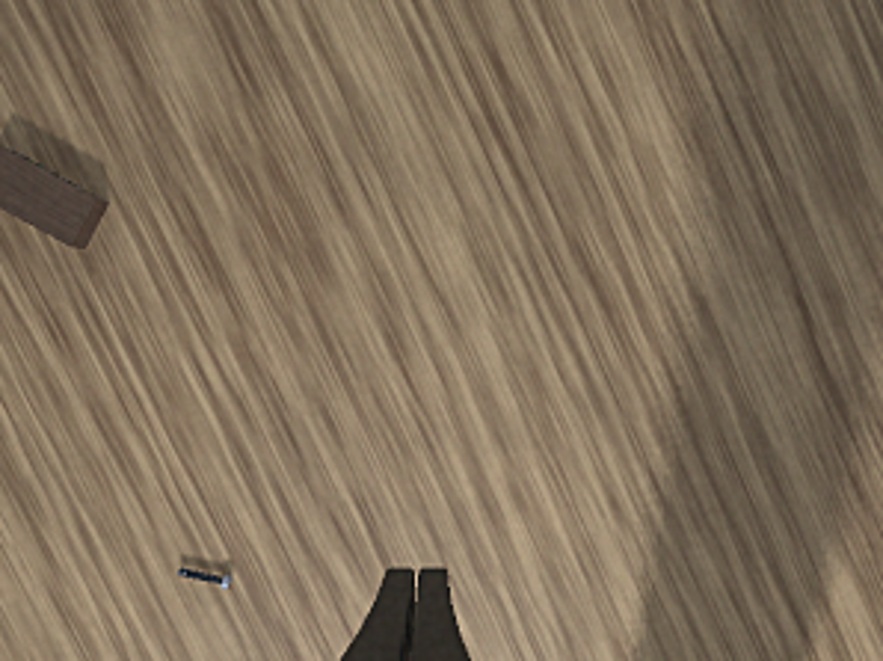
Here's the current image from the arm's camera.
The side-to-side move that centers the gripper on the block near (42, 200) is 17.2 centimeters left.
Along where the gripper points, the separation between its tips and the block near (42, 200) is 18.0 centimeters.
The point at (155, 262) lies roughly 24.6 centimeters from the fingertips.
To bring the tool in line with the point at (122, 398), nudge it left.
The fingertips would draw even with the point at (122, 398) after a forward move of 19.3 centimeters.
